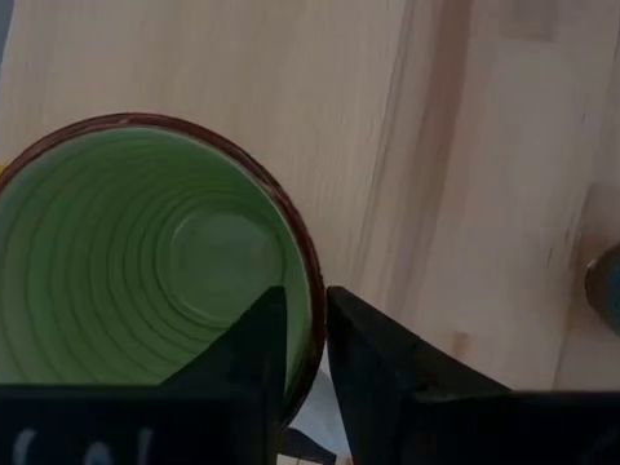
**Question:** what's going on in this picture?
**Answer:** a dark gripper is at the edge of a green, ridged cup or bowl with a brown rim, with part of another dark round object off to the right.

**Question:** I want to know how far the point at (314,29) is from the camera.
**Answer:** approximately 20.1 centimeters

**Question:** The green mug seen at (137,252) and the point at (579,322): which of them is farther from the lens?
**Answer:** the point at (579,322)

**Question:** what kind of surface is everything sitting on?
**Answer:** a light wooden surface

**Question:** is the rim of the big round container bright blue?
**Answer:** no, its rim is dark brown.

